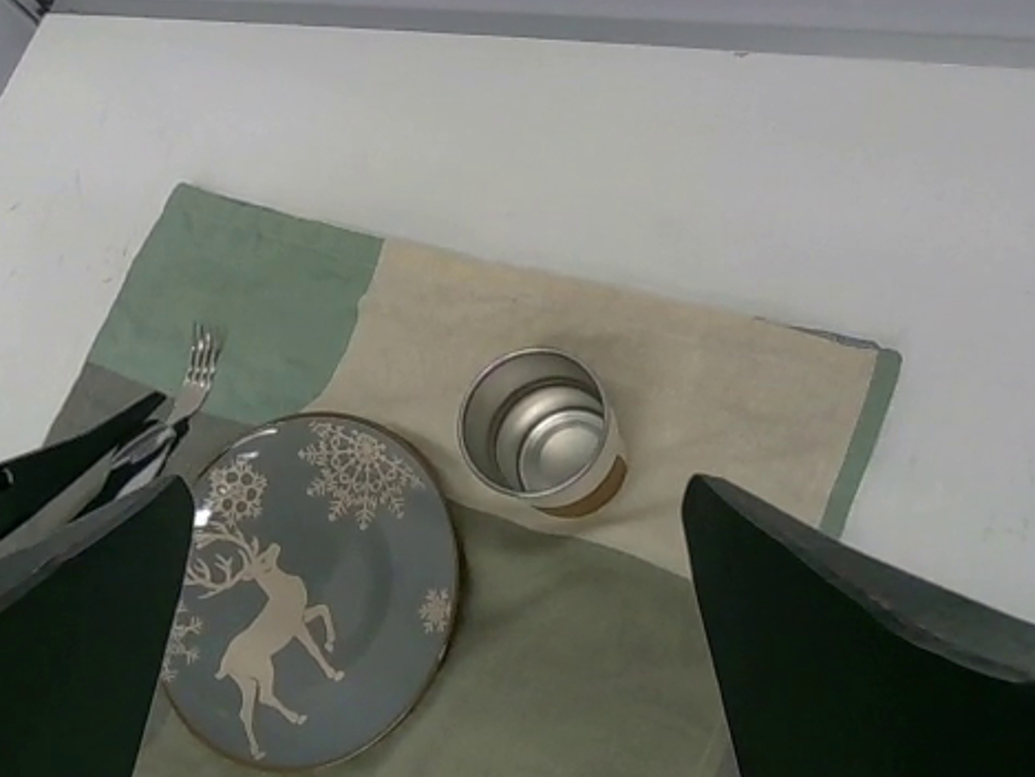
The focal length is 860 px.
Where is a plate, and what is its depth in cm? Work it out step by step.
Pixel: (310, 636)
Edge pixels: (285, 769), (350, 415)
Size in the image = √((350 − 285)² + (769 − 415)²) = 360 px
Real size ≈ 20.9 cm
Depth = focal length × real size / size in the image = 860 × 20.9 / 360 = 49.9 cm
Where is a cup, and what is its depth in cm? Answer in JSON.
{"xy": [539, 438], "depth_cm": 51.0}
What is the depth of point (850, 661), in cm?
9.0
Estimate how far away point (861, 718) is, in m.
0.09
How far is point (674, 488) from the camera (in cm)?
46.5
